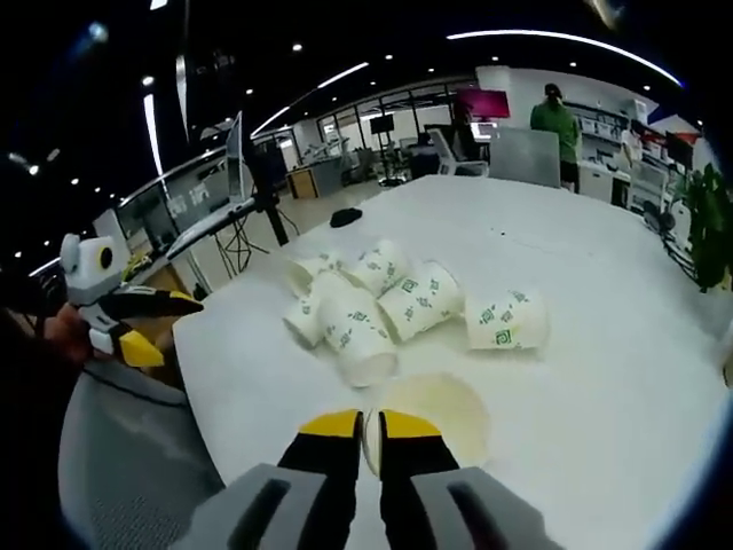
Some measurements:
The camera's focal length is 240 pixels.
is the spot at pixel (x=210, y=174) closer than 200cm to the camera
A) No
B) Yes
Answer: A
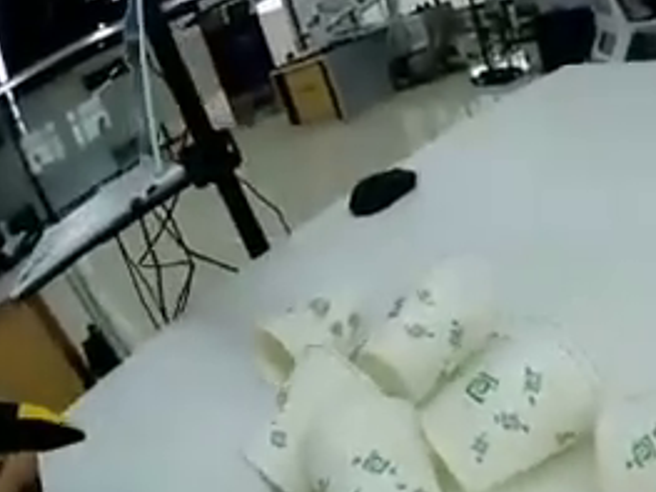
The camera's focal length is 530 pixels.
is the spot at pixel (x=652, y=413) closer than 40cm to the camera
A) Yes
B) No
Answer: A
